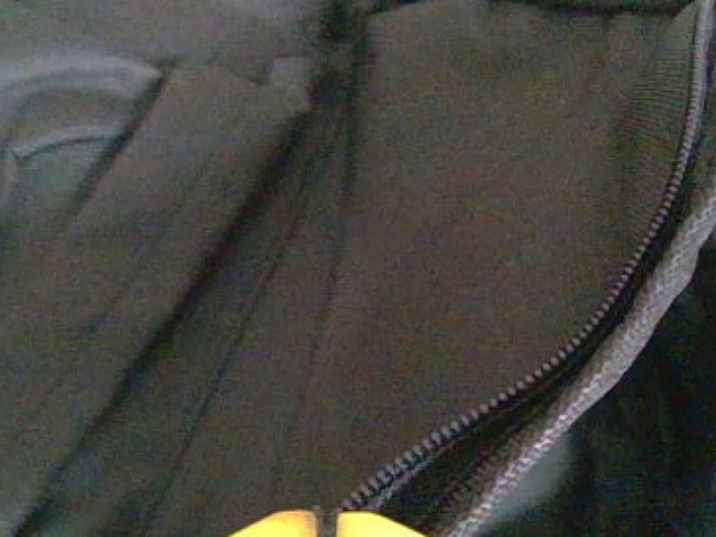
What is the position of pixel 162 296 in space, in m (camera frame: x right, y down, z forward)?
(-0.056, 0.008, 0.216)

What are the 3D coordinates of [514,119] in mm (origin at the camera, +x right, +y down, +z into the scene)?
(46, -44, 230)

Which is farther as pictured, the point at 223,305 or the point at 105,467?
the point at 223,305

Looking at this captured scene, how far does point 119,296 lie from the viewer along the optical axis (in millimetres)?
213

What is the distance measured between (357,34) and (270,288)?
10.6 cm

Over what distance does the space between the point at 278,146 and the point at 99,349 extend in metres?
0.089

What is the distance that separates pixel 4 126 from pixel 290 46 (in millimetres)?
103

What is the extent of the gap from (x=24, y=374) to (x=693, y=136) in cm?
16.8

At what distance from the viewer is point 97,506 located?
0.187 m

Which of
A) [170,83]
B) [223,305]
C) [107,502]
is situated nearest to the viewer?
[107,502]

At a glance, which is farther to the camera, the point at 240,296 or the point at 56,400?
the point at 240,296

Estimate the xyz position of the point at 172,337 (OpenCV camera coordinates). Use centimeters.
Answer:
(-5.3, 2.0, 21.7)

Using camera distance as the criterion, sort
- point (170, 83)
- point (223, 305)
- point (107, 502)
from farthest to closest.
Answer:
point (170, 83) → point (223, 305) → point (107, 502)

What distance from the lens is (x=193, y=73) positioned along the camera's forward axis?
0.251 m

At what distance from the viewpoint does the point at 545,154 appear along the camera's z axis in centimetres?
21.2

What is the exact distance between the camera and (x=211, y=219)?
0.761 feet

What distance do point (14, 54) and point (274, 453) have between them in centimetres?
14.6

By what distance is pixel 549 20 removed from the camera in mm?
249

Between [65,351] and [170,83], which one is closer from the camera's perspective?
[65,351]

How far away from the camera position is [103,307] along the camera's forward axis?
21.1 centimetres

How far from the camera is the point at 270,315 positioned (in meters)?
0.226

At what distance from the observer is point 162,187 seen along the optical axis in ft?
0.762
